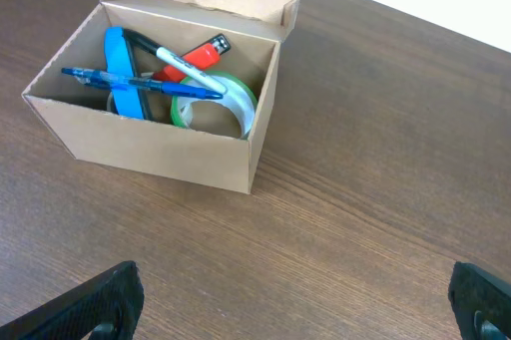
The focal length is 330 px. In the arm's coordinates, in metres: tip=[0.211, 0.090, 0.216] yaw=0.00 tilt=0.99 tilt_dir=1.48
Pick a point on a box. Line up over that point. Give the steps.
Box: at (189, 161)
Spot straight below the gripper: (261, 332)
Offset right in the image ~ -0.082 m
Offset up in the image ~ 0.142 m
Image right, in the arm's axes = (cos(yaw), sin(yaw)) = (cos(0.00), sin(0.00)) = (1.000, 0.000)
Image up, in the arm's axes = (-sin(yaw), cos(yaw)) = (0.000, 1.000)
Move = offset right * image right + offset up * image up = -0.082 * (1.000, 0.000) + 0.142 * (0.000, 1.000) = (-0.082, 0.142) m
Target = tip + move = (0.211, 0.090) + (-0.082, 0.142) = (0.129, 0.232) m
Length of the move = sqrt((-0.082)**2 + 0.142**2) = 0.164 m
Lined up already (within 0.02 m)? 0.164 >= 0.02, so no
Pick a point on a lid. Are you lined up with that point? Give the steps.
Lid: at (259, 6)
Spot straight below the gripper: (261, 332)
Offset right in the image ~ -0.033 m
Offset up in the image ~ 0.396 m
Image right, in the arm's axes = (cos(yaw), sin(yaw)) = (cos(0.00), sin(0.00)) = (1.000, 0.000)
Image up, in the arm's axes = (-sin(yaw), cos(yaw)) = (0.000, 1.000)
Move = offset right * image right + offset up * image up = -0.033 * (1.000, 0.000) + 0.396 * (0.000, 1.000) = (-0.033, 0.396) m
Target = tip + move = (0.211, 0.090) + (-0.033, 0.396) = (0.178, 0.486) m
Length of the move = sqrt((-0.033)**2 + 0.396**2) = 0.397 m
Lined up (within 0.02 m)? 0.397 >= 0.02, so no
